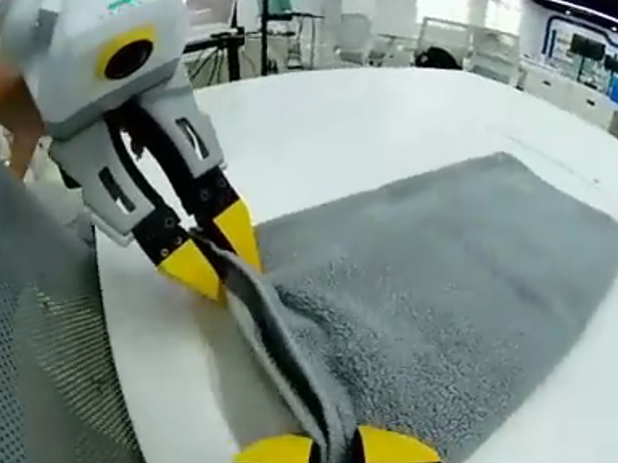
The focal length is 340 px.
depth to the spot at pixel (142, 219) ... 15.6 cm
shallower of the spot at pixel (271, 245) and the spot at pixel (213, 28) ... the spot at pixel (271, 245)
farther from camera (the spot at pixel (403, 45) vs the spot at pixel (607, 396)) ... the spot at pixel (403, 45)
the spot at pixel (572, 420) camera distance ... 12.2 cm
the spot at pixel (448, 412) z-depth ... 12.6 cm
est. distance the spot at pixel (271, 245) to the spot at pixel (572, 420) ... 21.7 cm
